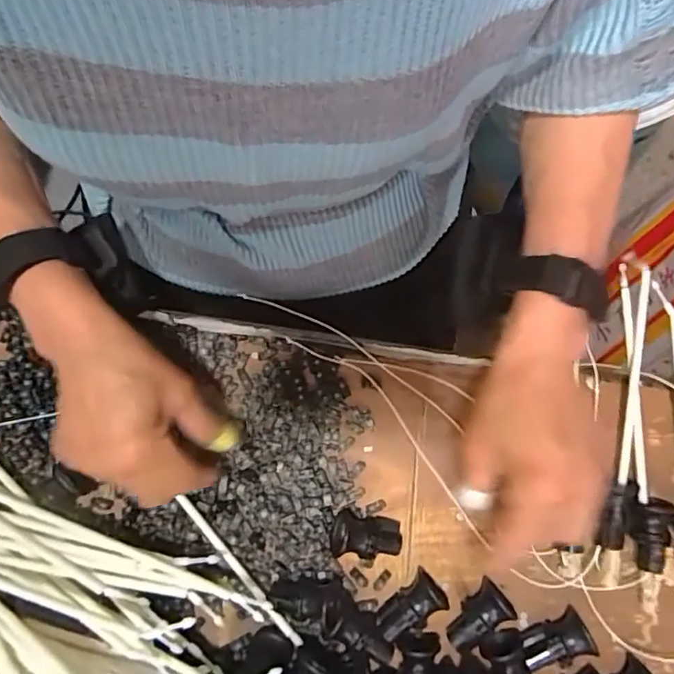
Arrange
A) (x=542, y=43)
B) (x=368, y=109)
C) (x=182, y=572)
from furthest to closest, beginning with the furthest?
(x=182, y=572) > (x=542, y=43) > (x=368, y=109)

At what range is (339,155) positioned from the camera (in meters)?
0.266

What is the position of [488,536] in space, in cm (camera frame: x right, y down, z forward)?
(10.8, 14.2, 40.1)

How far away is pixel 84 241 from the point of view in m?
0.356

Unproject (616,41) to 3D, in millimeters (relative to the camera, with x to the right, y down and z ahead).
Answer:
(143, -151, 270)

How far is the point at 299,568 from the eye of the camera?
403 millimetres

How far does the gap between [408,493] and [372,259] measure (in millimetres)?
177

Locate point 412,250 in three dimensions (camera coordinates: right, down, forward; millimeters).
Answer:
(61, -69, 435)

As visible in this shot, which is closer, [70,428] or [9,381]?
[70,428]

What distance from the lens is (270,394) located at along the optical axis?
41.6 centimetres

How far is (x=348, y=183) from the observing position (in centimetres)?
30.4

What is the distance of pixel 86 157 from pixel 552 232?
24.7 cm

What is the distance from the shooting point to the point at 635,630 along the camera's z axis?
39.4 cm

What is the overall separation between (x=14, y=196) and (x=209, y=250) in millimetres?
126

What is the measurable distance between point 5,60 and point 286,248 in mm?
215

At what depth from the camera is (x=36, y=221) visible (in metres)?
0.333

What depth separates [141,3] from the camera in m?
0.193

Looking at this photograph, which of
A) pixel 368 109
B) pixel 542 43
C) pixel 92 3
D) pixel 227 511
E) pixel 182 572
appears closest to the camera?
pixel 92 3

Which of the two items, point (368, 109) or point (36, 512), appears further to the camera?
point (36, 512)

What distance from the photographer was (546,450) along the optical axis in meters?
0.293

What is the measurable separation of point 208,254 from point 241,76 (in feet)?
0.675

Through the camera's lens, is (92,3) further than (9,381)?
No

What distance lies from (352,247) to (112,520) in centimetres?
26.3
